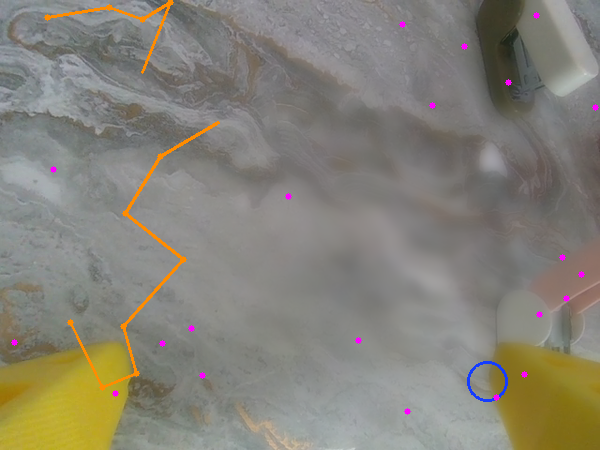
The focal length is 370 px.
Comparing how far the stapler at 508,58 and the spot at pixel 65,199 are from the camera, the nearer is the spot at pixel 65,199.
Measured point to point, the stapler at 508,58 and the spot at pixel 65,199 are 218 millimeters apart.
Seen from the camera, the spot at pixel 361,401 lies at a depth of 143 millimeters.
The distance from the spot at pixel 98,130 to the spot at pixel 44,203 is 28 millimeters.
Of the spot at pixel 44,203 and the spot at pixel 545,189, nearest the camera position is the spot at pixel 44,203.
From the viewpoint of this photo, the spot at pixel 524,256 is 195 millimeters away.
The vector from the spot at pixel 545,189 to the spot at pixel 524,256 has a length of 45 millimeters.
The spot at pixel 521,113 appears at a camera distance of 200 millimeters.
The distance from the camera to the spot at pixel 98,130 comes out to 116 millimeters.
